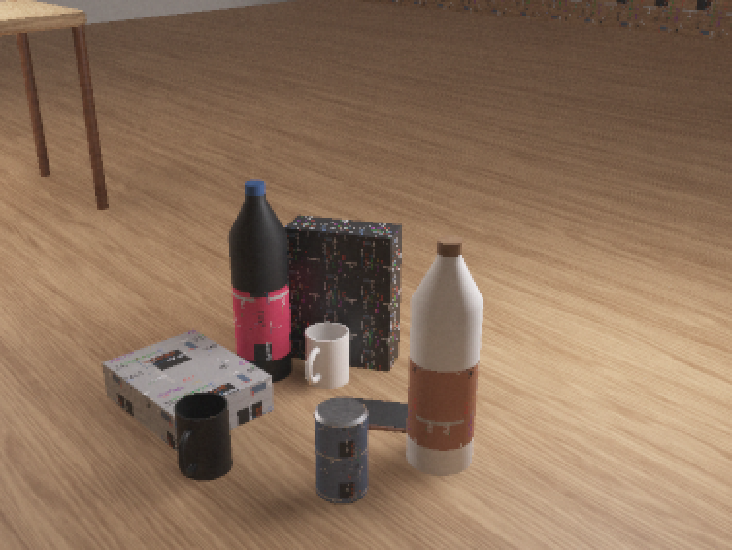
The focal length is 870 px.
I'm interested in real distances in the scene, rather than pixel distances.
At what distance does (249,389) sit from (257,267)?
180mm

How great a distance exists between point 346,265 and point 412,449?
32.5 centimetres

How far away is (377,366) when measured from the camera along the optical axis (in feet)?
4.554

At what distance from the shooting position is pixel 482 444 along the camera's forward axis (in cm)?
120.4

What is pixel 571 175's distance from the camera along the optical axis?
2364 millimetres

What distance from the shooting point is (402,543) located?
1.011 m

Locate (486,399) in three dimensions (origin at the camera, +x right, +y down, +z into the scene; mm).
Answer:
(180, 187, 1314)

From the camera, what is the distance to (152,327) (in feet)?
5.030

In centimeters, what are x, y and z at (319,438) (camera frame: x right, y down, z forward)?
(-5.6, 19.8, 104.6)

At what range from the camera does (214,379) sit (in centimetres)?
124.3

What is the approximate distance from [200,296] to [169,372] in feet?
1.338

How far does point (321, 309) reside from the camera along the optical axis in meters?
1.379

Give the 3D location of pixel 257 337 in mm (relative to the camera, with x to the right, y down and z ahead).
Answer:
(-166, 95, 1320)

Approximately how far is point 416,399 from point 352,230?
328 millimetres

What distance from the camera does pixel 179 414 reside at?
1091 millimetres

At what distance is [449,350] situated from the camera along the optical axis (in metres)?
1.063
